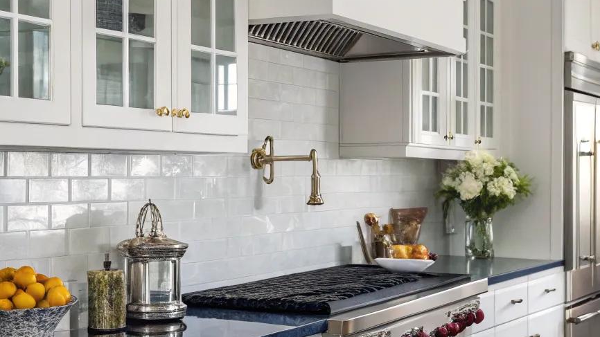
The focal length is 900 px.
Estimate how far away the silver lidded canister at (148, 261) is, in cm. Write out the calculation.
Edges: (150, 200), (150, 323)
True span ≈ 34.9 cm
Span in the image = 323 − 200 = 123 px
Depth = focal length × true span ÷ span in the image = 900 × 34.9 ÷ 123 = 255.4 cm
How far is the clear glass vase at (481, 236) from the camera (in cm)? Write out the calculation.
Edges: (479, 220), (479, 259)
True span ≈ 20.4 cm
Span in the image = 259 − 220 = 39 px
Depth = focal length × true span ÷ span in the image = 900 × 20.4 ÷ 39 = 470.8 cm
